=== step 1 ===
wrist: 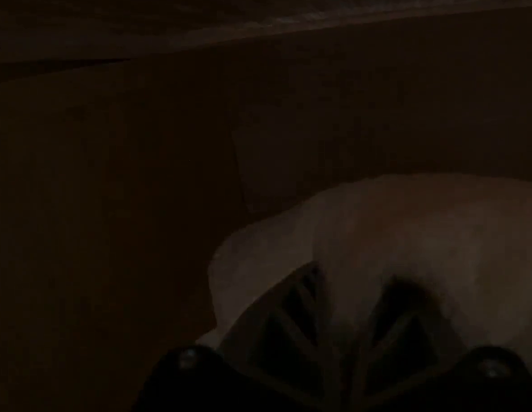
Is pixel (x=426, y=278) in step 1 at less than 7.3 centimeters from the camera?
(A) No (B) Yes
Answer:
(A)
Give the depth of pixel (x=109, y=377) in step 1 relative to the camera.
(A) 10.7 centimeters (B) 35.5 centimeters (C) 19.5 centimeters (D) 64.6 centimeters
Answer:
(C)
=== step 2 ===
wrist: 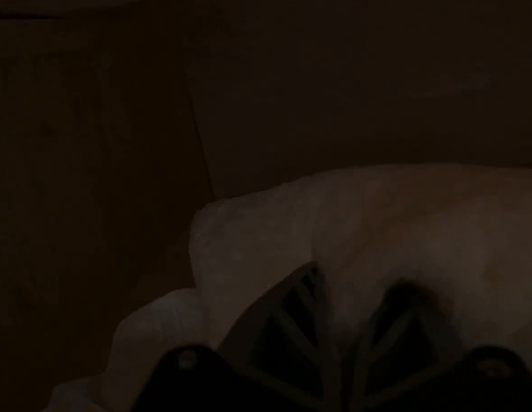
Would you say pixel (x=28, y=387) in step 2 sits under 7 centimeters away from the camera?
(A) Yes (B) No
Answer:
(B)
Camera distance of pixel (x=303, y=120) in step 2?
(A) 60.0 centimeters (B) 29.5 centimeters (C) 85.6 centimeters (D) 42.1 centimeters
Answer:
(B)
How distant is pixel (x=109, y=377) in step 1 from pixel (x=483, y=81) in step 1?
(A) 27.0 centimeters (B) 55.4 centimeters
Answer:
(A)
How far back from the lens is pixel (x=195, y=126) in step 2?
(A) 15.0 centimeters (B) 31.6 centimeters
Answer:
(B)
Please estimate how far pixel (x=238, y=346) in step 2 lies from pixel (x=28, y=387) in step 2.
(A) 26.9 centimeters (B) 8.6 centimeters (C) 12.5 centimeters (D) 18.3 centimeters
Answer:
(C)
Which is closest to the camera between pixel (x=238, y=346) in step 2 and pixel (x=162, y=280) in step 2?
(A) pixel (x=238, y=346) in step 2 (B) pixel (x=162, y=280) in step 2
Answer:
(A)
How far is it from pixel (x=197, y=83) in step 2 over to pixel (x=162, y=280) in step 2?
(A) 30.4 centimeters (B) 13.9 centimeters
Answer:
(B)
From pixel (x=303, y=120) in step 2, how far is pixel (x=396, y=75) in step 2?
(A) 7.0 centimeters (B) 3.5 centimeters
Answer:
(A)
